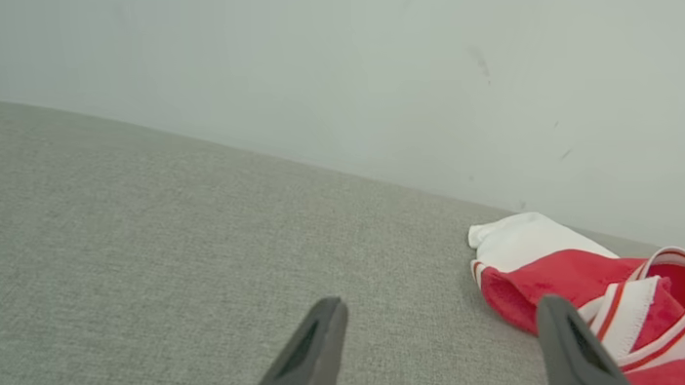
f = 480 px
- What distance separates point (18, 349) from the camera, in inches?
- The camera is 7.5 in from point (18, 349).
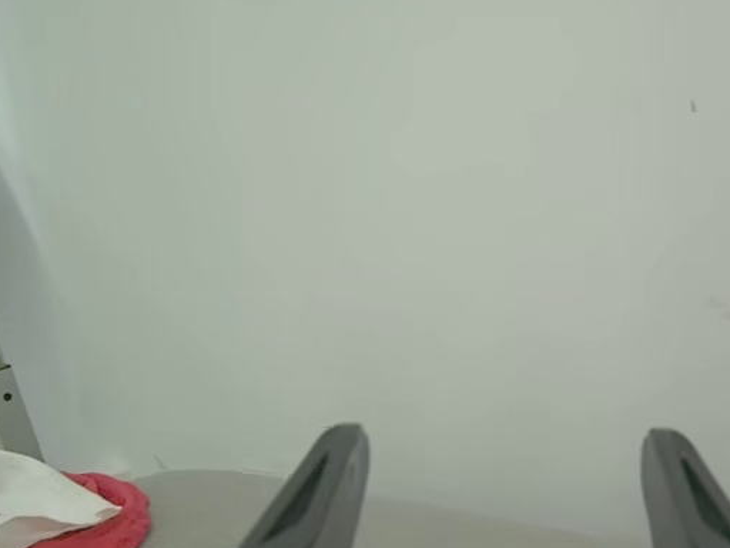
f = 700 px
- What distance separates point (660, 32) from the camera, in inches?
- The camera is 20.0 in from point (660, 32).
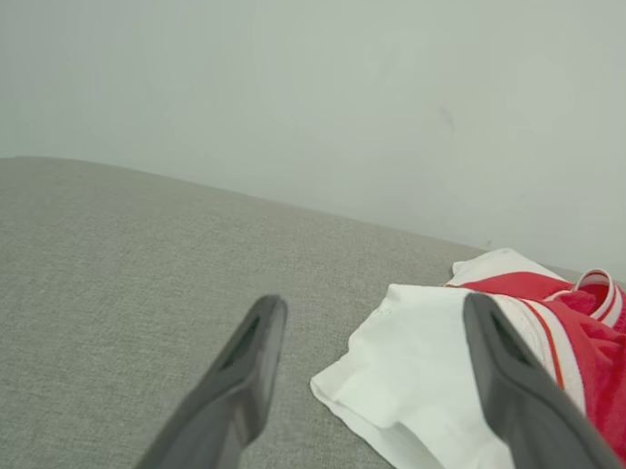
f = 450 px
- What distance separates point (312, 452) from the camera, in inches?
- The camera is 7.7 in from point (312, 452).
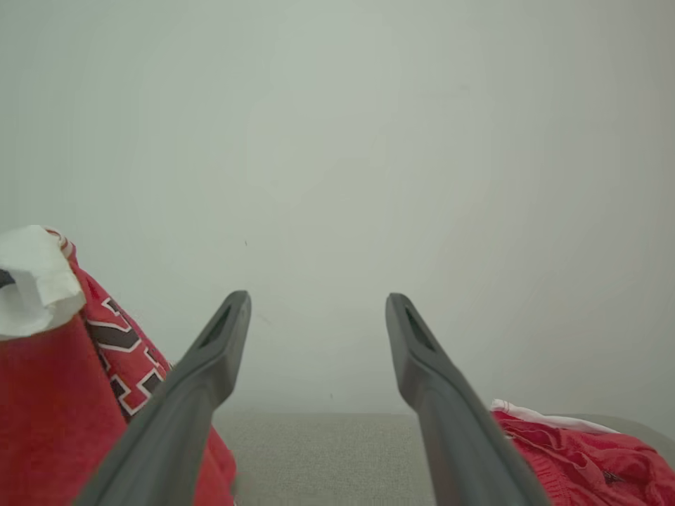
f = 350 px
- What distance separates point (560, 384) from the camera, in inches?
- The camera is 26.5 in from point (560, 384).
